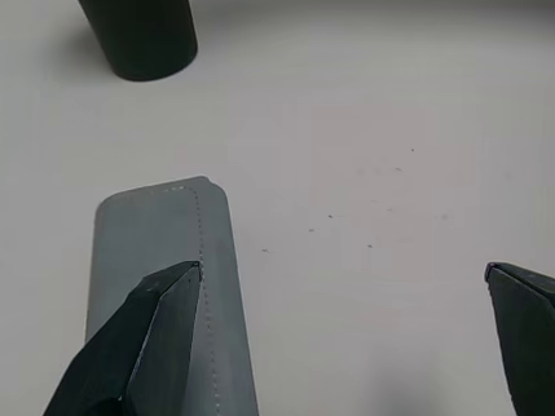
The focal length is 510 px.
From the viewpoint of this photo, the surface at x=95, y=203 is 0.269 meters away.
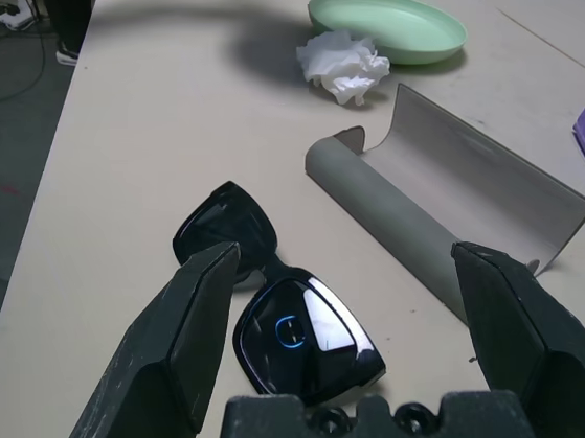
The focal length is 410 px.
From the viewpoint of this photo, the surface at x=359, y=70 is 0.356 meters away.
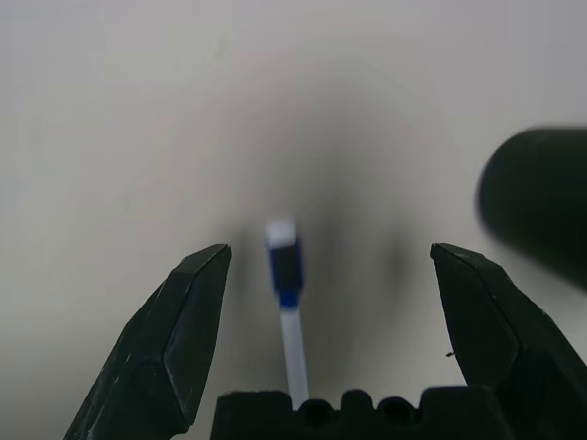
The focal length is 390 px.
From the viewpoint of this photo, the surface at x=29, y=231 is 0.140 meters away.
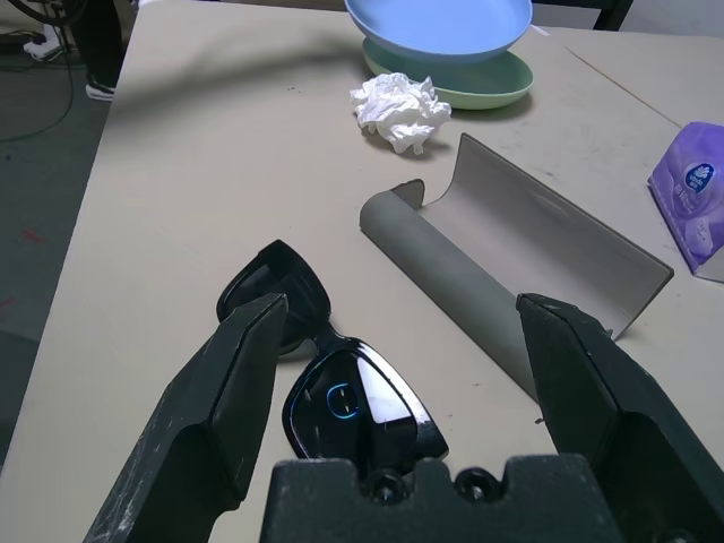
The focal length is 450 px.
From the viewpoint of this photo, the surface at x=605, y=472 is 0.082 meters away.
